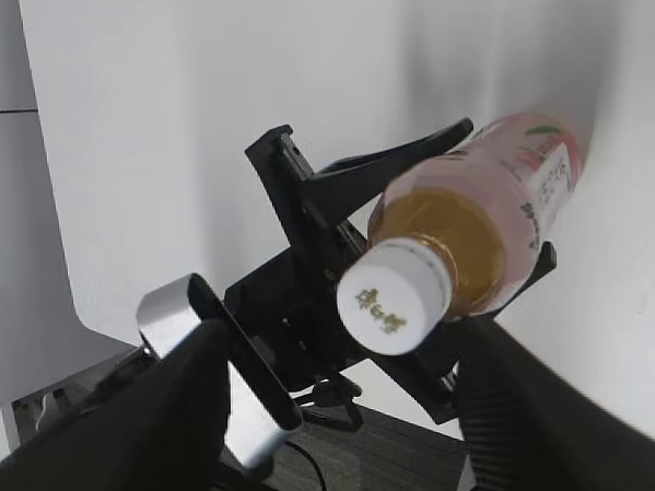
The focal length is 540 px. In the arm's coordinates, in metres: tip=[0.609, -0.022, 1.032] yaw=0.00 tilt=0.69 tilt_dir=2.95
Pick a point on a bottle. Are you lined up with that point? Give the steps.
Bottle: at (490, 213)
Where the gripper would land if lowered straight down: (377, 333)
Error right in the image ≈ 0.007 m
Error up in the image ≈ 0.022 m
Image right, in the arm's axes = (cos(yaw), sin(yaw)) = (cos(0.00), sin(0.00)) = (1.000, 0.000)
Image up, in the arm's axes = (-sin(yaw), cos(yaw)) = (0.000, 1.000)
Move = error right × image right + error up × image up = 0.007 × (1.000, 0.000) + 0.022 × (0.000, 1.000) = (0.007, 0.022) m
Goal = tip + move = (0.609, -0.022) + (0.007, 0.022) = (0.616, 0.000) m
Distance to move = √(0.007² + 0.022²) = 0.023 m
Lined up (within 0.02 m)? 0.023 ≥ 0.02, so no
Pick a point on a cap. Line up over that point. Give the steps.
Cap: at (392, 297)
Where the gripper would land if lowered straight down: (377, 333)
Error right in the image ≈ 0.003 m
Error up in the image ≈ 0.009 m
Image right, in the arm's axes = (cos(yaw), sin(yaw)) = (cos(0.00), sin(0.00)) = (1.000, 0.000)
Image up, in the arm's axes = (-sin(yaw), cos(yaw)) = (0.000, 1.000)
Move = error right × image right + error up × image up = 0.003 × (1.000, 0.000) + 0.009 × (0.000, 1.000) = (0.003, 0.009) m
Goal = tip + move = (0.609, -0.022) + (0.003, 0.009) = (0.612, -0.013) m
Distance to move = √(0.003² + 0.009²) = 0.009 m
Lined up before the move (within 0.02 m)? 0.009 < 0.02, so yes
